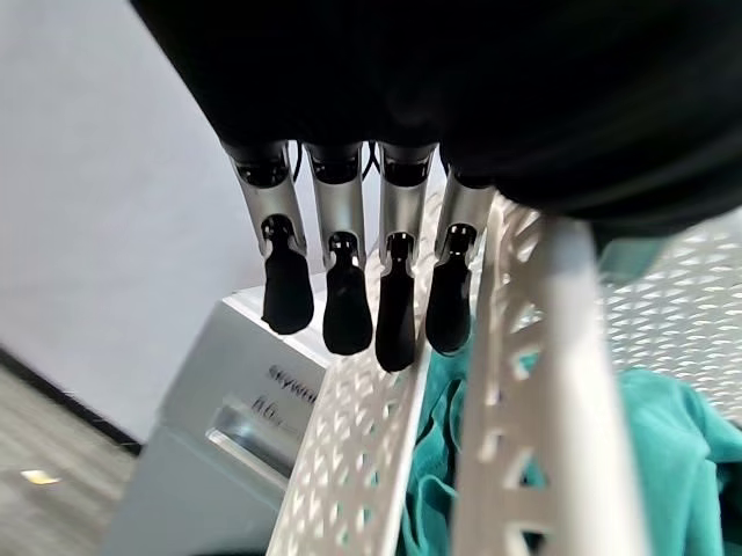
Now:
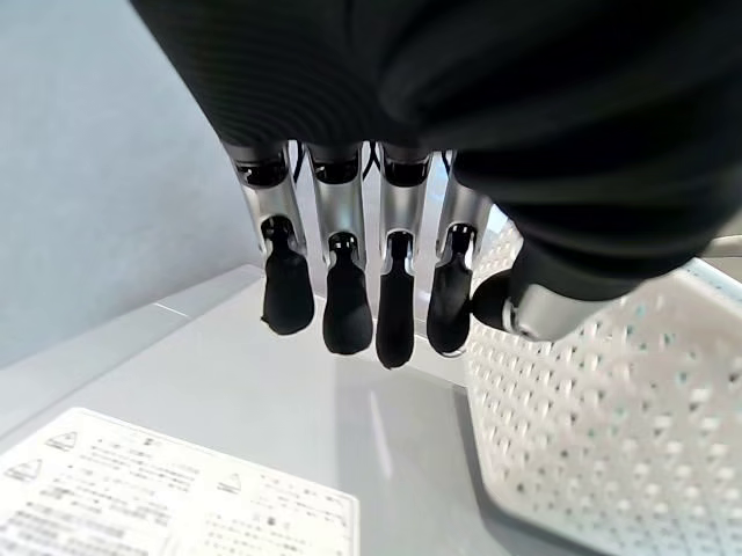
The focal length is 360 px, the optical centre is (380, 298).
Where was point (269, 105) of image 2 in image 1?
on the gripper
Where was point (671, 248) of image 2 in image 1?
on the gripper
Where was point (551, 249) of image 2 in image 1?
on the gripper
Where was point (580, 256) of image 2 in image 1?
on the gripper
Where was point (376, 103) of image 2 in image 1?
on the gripper
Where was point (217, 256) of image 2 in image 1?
hidden
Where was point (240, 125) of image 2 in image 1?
on the gripper
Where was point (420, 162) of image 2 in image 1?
on the gripper
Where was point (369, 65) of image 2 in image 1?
on the gripper
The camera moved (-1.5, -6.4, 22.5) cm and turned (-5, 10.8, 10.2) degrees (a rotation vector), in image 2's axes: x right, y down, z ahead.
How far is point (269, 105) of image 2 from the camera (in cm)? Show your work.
Same point in image 1: it moves with the camera, so can't triangulate
Depth by eye ≈ 6.8 cm
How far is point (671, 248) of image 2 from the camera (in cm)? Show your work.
Same point in image 1: it moves with the camera, so can't triangulate
Depth by eye ≈ 6.4 cm
